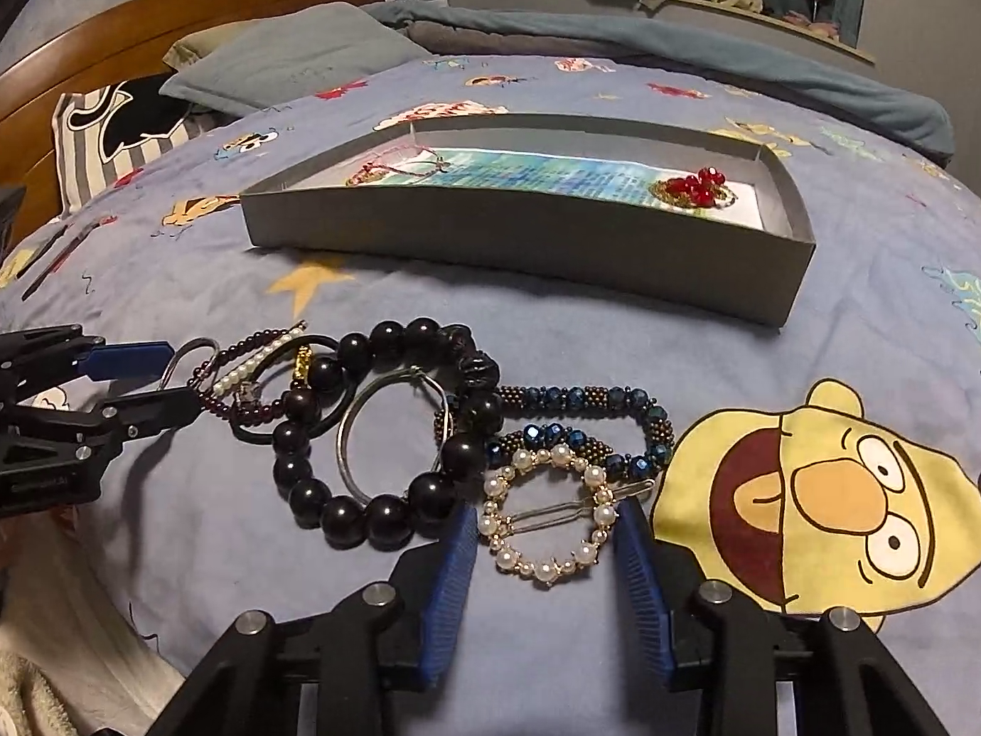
[request] In photo terms, if a rope tied to the shallow grey box at (708, 264) is pulled rightwards, does the shallow grey box at (708, 264) move toward the centre or away from the centre?
[reply] away from the centre
[request] Were the photo reflected across its vertical midline, where would the grey pillow at (333, 55) end up, right or left?
[reply] right
